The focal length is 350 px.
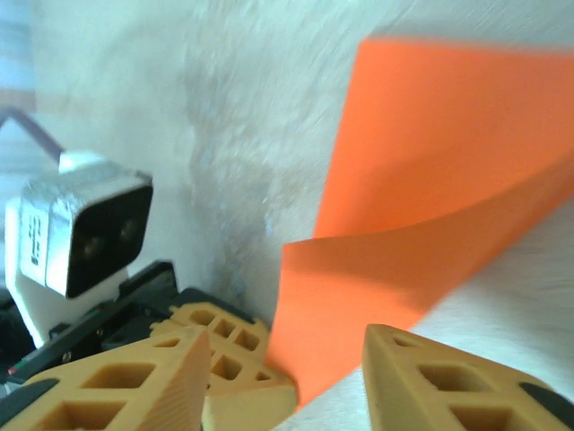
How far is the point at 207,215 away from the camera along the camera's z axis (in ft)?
0.680

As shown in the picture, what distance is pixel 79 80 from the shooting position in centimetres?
37.5

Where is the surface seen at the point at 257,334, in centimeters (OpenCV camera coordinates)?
(-1.3, 5.6, 16.3)

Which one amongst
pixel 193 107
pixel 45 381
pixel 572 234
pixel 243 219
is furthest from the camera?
pixel 193 107

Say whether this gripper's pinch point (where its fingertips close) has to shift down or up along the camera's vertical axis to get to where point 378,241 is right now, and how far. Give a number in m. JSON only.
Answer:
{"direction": "up", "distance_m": 0.024}

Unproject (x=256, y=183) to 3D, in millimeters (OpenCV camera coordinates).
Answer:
(-14, -14, 172)

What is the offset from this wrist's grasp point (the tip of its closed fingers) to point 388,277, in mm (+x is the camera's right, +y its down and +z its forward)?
(34, -12, 24)

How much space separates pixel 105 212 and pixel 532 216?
0.138 metres

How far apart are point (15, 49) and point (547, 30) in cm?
72.0

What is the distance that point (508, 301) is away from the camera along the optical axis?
96 mm

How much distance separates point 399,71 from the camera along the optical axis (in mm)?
113

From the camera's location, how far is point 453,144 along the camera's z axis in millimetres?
103

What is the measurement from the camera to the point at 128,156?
289 mm

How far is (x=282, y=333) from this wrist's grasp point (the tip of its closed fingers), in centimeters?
5.3

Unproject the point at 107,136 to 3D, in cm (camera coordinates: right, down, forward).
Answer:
(-16.4, -7.1, 32.3)

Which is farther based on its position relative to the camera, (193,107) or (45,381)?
(193,107)

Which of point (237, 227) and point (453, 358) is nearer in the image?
point (453, 358)

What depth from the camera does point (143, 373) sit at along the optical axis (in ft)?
0.238

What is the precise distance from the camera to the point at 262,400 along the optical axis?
135 millimetres

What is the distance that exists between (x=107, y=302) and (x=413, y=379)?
0.503 feet

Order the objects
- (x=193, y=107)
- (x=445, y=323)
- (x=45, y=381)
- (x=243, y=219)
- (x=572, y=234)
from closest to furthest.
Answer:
1. (x=45, y=381)
2. (x=572, y=234)
3. (x=445, y=323)
4. (x=243, y=219)
5. (x=193, y=107)

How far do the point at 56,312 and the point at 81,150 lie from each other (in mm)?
290

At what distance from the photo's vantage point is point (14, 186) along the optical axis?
0.581m

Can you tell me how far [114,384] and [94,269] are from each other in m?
0.080

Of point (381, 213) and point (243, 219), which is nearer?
point (381, 213)

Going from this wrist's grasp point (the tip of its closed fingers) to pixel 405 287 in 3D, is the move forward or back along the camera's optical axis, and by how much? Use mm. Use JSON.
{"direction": "forward", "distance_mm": 22}

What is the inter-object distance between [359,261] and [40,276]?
121 mm
